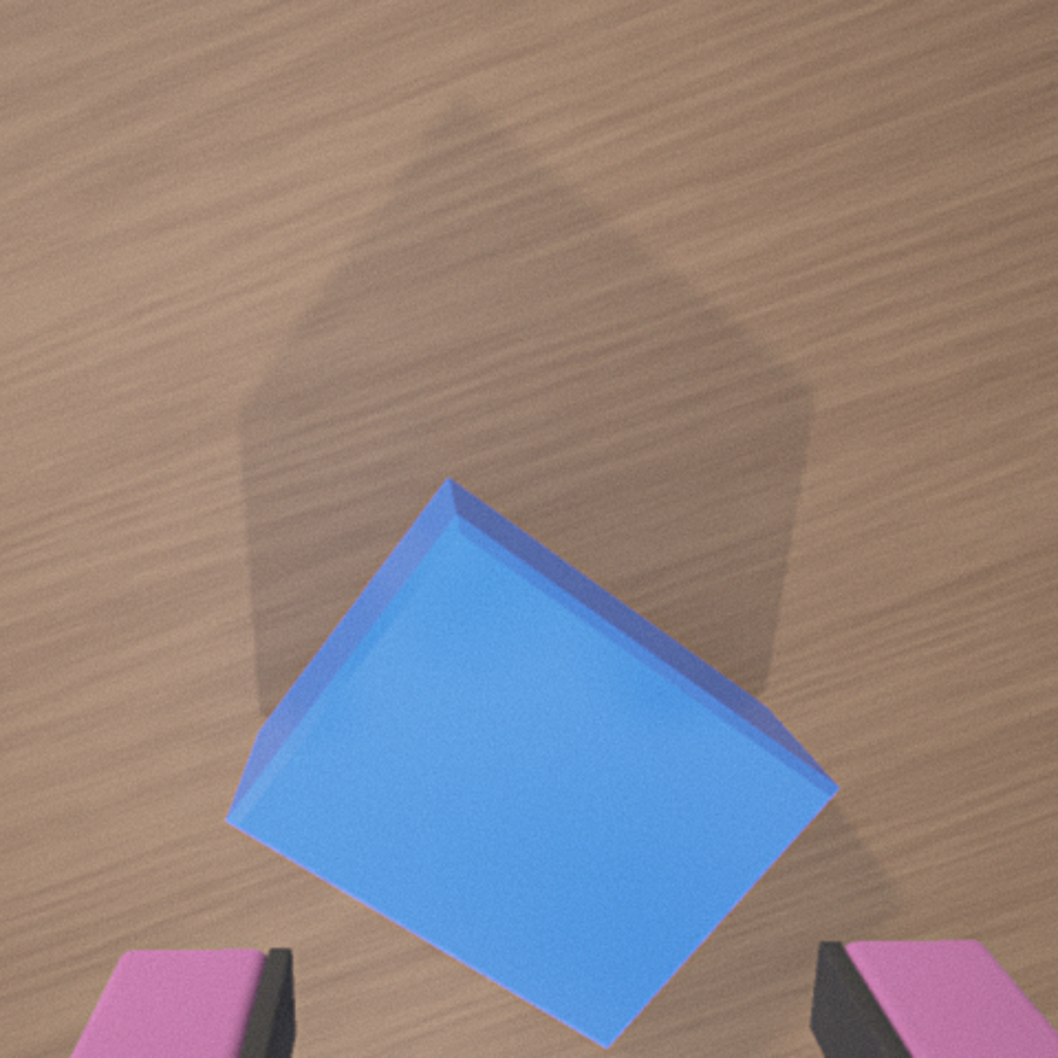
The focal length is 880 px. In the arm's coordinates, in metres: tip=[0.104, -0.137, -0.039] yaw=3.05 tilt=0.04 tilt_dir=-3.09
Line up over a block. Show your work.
Block: pixel (525, 772)
Spot straight below the gripper: (517, 805)
Gap right in the picture ~ 0.001 m
Gap up in the picture ~ 0.004 m
Picture right, in the arm's axes = (cos(yaw), sin(yaw)) = (cos(3.05), sin(3.05)) = (-0.996, 0.091)
Picture up, in the arm's axes = (-sin(yaw), cos(yaw)) = (-0.091, -0.996)
Move = gap right * picture right + gap up * picture up = 0.001 * (-0.996, 0.091) + 0.004 * (-0.091, -0.996) = (-0.001, -0.004) m
Target = tip + move = (0.104, -0.137) + (-0.001, -0.004) = (0.103, -0.141) m
Distance to move = sqrt((-0.001)**2 + (-0.004)**2) = 0.004 m
Lined up already (within 0.02 m)? 0.004 < 0.02, so yes
